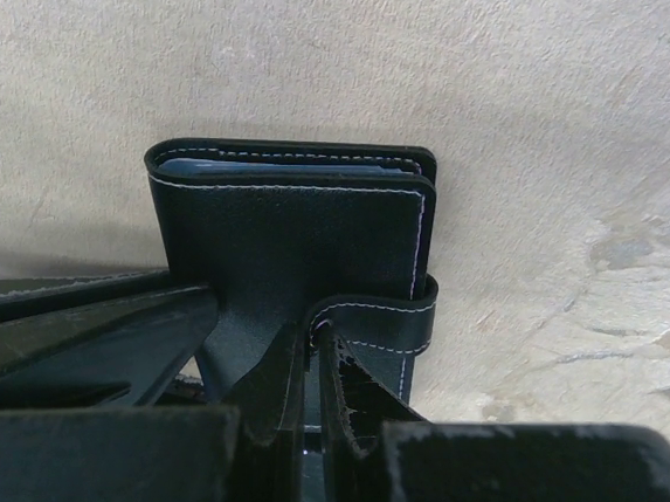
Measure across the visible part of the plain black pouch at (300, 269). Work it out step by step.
True size ≈ 7.8 cm
Opposite edges: (170, 268), (426, 270)
Size in the image = √((426 - 170)² + (270 - 268)²) = 256 px
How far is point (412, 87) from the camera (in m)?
0.123
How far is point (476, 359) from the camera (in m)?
0.177
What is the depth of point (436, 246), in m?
0.150
